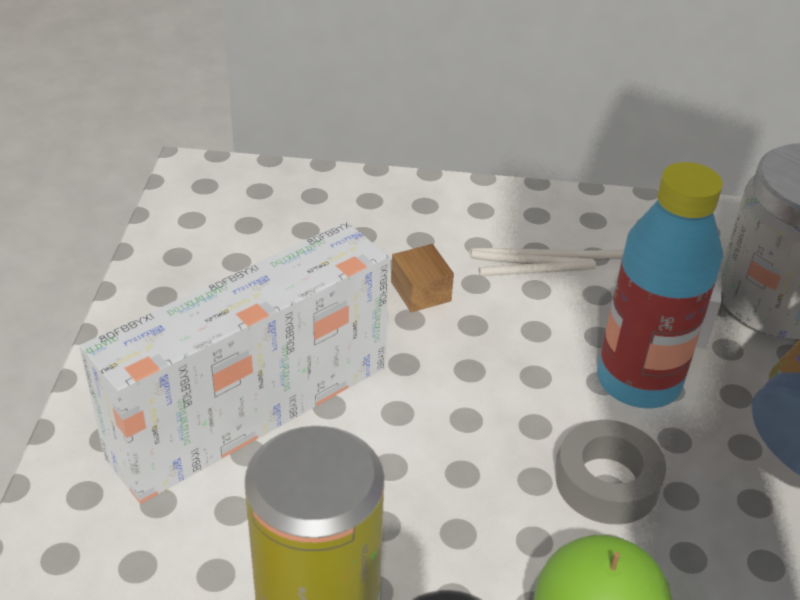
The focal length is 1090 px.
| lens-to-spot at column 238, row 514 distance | 55.9 centimeters |
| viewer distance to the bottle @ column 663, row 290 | 56.5 centimeters |
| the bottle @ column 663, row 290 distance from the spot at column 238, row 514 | 24.7 centimeters |
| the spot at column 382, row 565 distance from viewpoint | 54.0 centimeters |
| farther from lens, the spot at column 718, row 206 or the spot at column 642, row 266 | The spot at column 718, row 206 |
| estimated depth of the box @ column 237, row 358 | 54.7 centimeters |
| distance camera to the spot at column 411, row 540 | 55.1 centimeters |
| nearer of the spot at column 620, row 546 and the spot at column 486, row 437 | The spot at column 620, row 546 |
